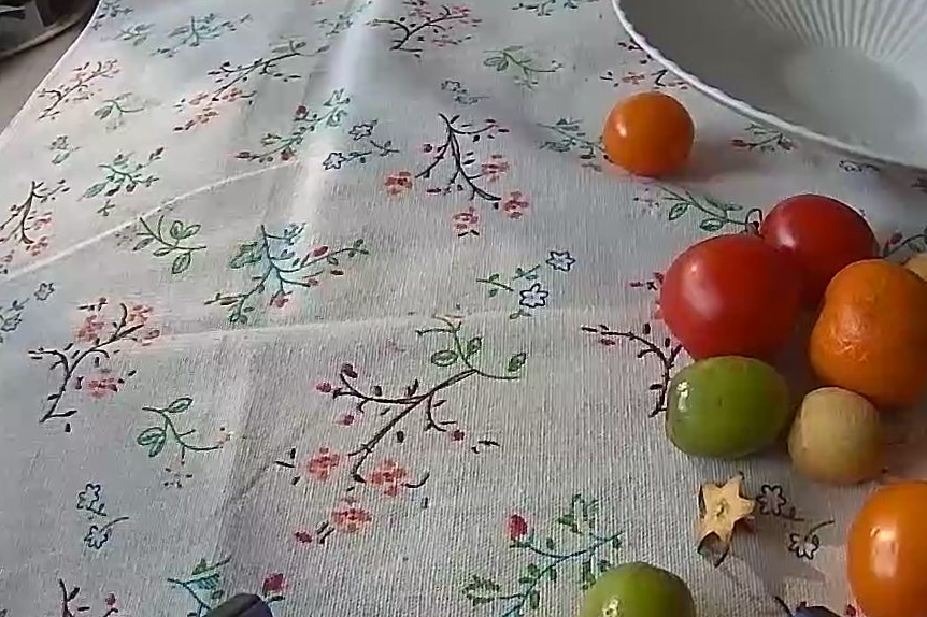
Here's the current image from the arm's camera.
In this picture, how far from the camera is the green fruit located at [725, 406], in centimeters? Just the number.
19.7
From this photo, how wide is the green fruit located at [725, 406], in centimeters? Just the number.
3.4
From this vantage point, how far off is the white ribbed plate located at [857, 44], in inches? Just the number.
12.4
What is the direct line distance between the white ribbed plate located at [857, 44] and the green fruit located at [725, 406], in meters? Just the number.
0.230
